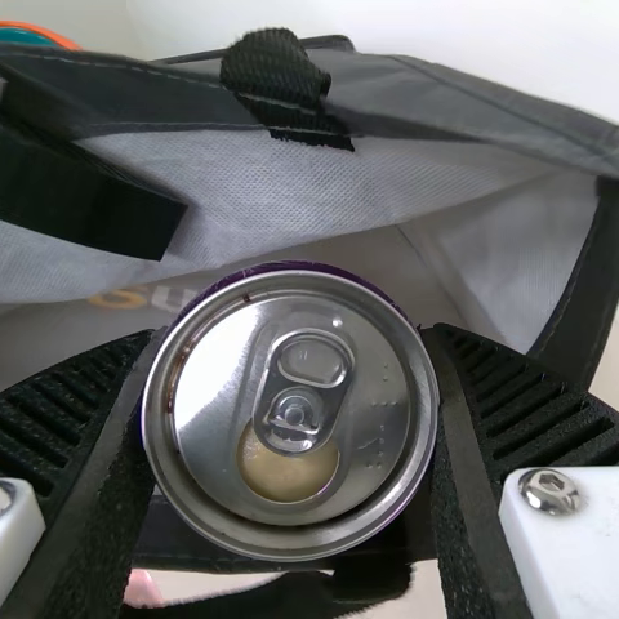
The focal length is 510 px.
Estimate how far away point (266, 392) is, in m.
0.092
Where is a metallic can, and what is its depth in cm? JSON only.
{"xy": [290, 393], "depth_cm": 9.2}
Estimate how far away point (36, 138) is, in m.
0.135
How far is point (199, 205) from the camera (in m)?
0.174
